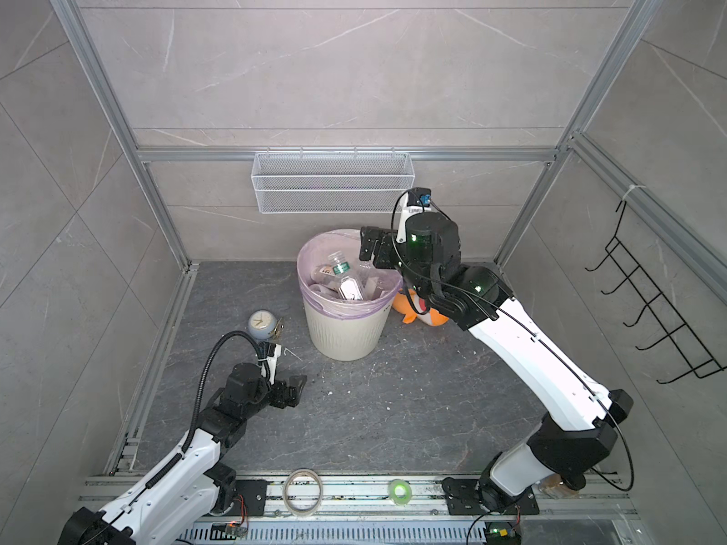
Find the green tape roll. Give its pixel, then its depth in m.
(400, 491), 0.768 m
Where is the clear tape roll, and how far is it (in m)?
(297, 471), 0.773 m
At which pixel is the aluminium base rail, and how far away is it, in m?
(259, 510), 0.734 m
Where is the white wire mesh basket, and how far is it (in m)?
(289, 187), 0.952 m
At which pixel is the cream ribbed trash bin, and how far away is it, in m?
(361, 336), 0.852 m
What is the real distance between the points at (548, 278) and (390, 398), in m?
0.578
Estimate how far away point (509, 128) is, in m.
0.889
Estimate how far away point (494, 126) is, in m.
0.869
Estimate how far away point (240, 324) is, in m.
1.049
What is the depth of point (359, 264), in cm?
90.4
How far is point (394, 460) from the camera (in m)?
0.808
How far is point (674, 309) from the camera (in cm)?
64.7
